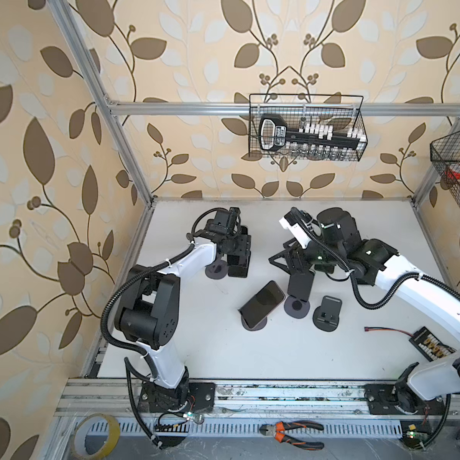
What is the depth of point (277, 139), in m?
0.879
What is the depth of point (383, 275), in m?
0.514
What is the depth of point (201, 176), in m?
1.180
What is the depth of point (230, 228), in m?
0.775
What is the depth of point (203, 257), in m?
0.627
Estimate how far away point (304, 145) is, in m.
0.892
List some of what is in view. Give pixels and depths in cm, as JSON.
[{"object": "round black stand", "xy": [326, 316], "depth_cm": 84.3}, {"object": "red capped item in basket", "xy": [456, 171], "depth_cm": 89.4}, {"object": "black phone", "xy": [254, 310], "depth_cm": 85.2}, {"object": "black socket tool set", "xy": [319, 139], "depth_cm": 83.9}]
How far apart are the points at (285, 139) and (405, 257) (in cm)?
51.5
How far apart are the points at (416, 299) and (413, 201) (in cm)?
87.4
